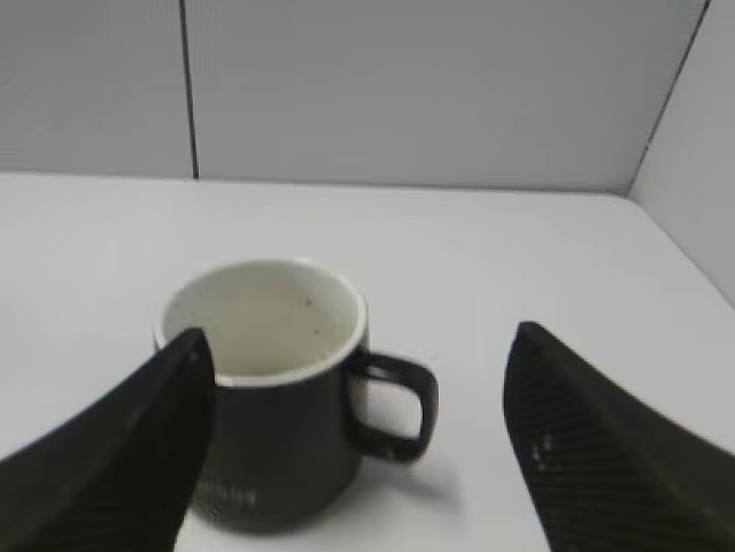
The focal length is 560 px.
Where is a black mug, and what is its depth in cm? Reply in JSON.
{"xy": [270, 391], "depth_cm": 18.8}
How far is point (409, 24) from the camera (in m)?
0.425
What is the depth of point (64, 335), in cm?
32.0
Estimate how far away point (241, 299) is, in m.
0.255
